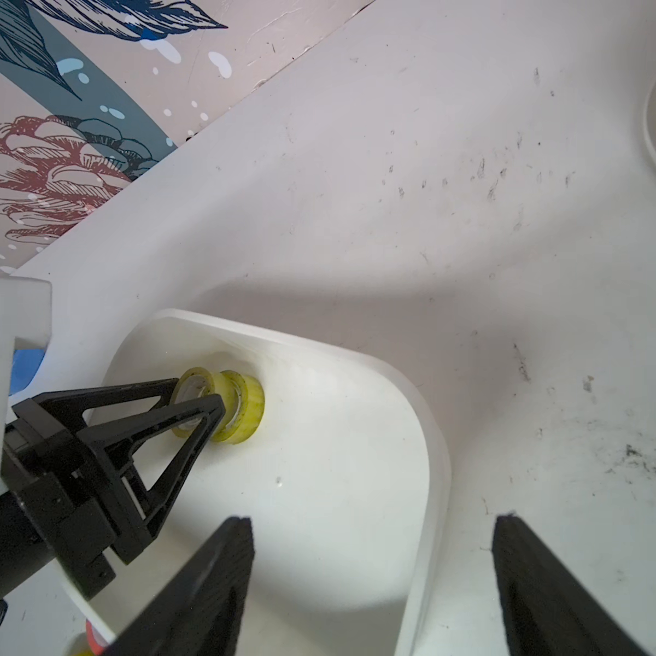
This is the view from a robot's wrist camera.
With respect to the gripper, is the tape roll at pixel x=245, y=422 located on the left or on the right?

Left.

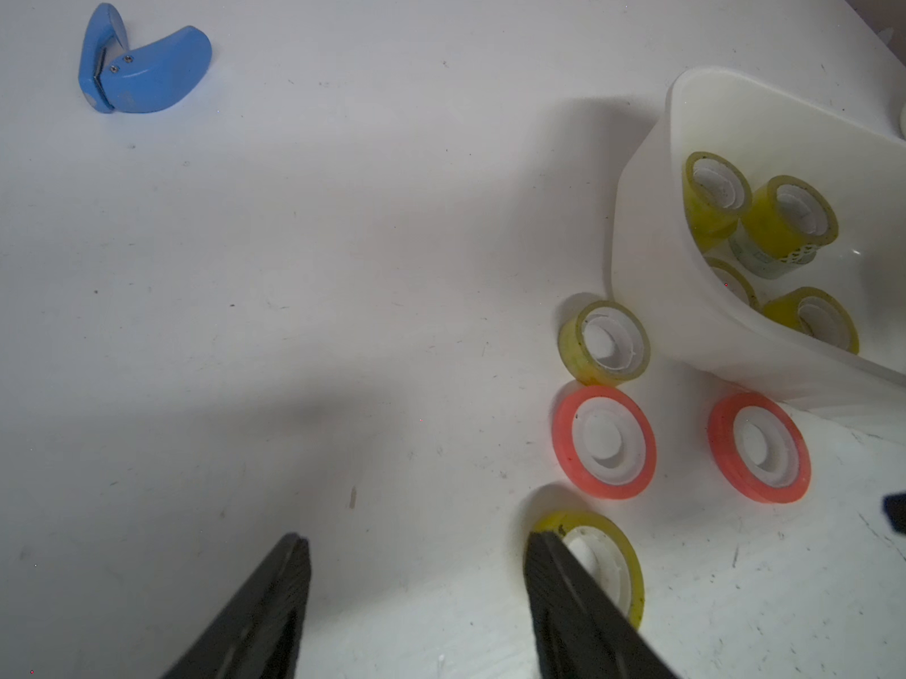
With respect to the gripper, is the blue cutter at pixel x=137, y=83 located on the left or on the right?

Left.

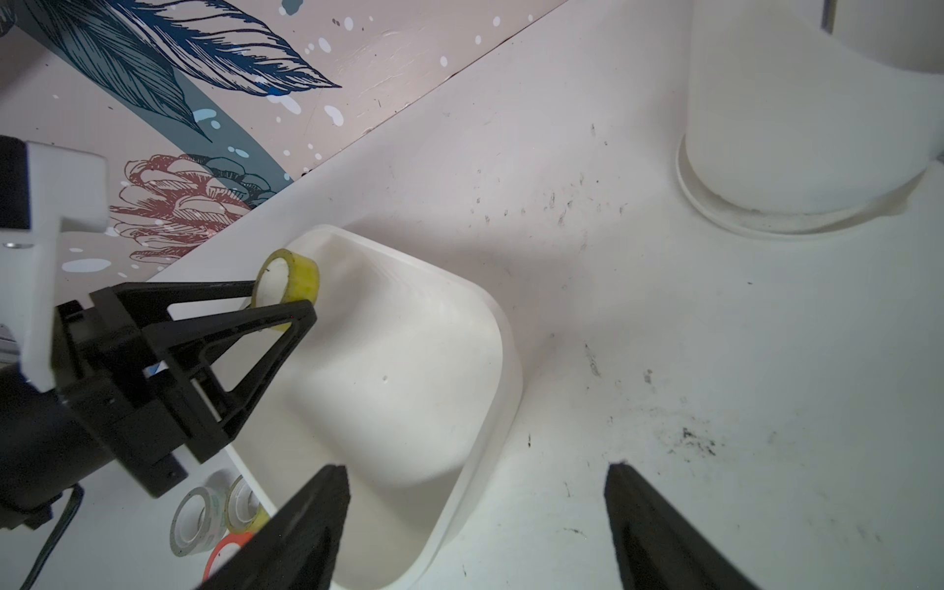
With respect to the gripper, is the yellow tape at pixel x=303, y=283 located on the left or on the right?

Left.

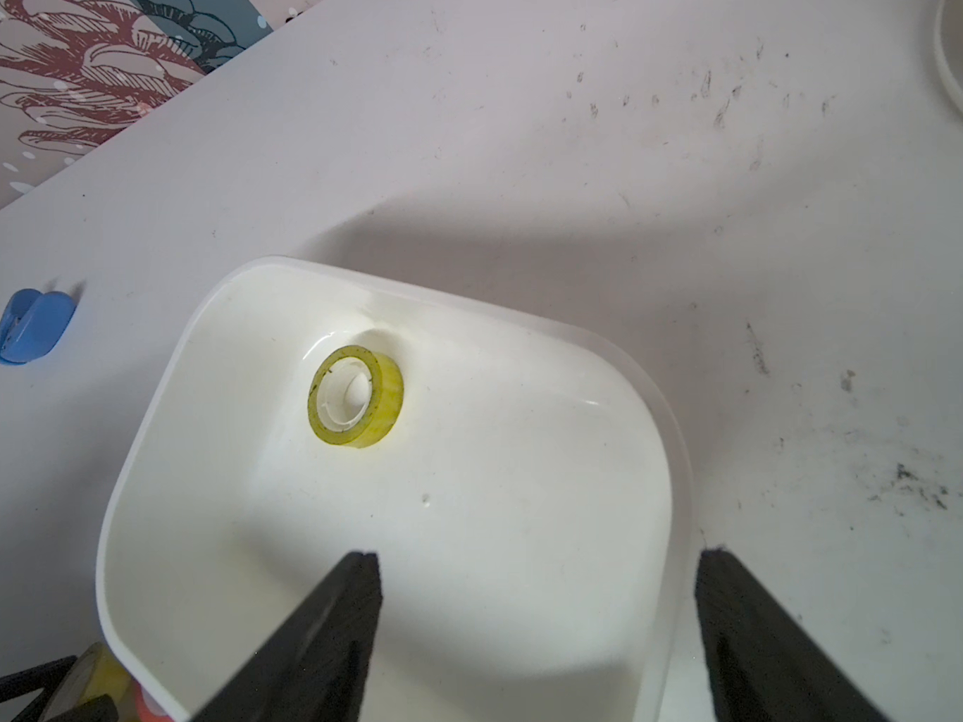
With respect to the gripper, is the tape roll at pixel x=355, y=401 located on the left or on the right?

Left.

